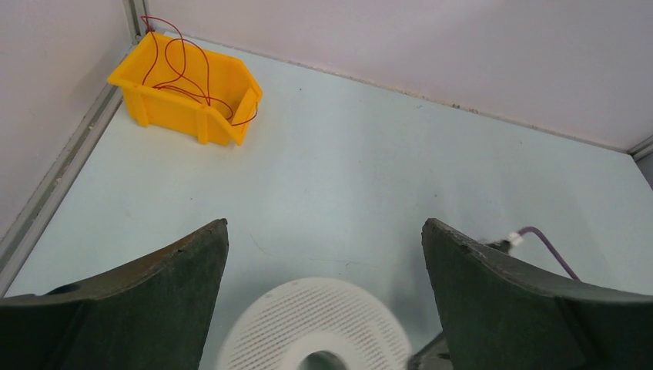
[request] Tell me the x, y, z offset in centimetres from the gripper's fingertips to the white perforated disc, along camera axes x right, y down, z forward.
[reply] -1.2, 11.9, 20.1
